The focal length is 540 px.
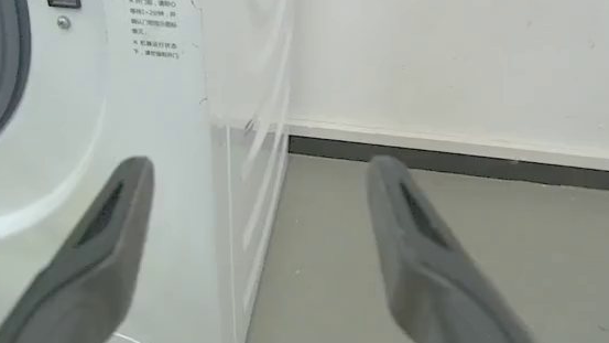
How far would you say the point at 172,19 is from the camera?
31.6 cm

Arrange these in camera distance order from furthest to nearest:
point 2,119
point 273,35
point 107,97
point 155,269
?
point 273,35
point 155,269
point 2,119
point 107,97

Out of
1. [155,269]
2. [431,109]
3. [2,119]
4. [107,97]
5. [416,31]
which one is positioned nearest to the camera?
[107,97]

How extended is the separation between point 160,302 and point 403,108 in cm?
57.5

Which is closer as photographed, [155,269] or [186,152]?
[186,152]

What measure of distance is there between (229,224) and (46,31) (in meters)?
0.223

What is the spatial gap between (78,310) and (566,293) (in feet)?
2.758

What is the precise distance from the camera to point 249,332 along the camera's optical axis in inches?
27.87

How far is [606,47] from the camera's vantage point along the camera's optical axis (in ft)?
2.730

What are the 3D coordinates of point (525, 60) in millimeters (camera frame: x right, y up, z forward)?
(335, 171, 854)

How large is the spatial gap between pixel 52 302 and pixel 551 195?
1.001m

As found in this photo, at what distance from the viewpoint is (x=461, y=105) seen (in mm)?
912

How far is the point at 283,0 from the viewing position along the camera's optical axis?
2.203 ft

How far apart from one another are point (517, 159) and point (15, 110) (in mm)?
801

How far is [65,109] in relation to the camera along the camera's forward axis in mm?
393

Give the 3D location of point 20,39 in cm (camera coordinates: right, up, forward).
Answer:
(-20.2, 9.4, 36.1)

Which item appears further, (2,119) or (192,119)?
(2,119)

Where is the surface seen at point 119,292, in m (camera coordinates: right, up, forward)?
(-0.030, -0.019, 0.085)

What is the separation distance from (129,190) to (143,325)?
1.495 ft

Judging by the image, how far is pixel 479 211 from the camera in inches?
36.41

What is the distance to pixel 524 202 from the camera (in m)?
0.949

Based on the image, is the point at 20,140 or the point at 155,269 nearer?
the point at 20,140

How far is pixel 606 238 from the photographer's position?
89.0cm
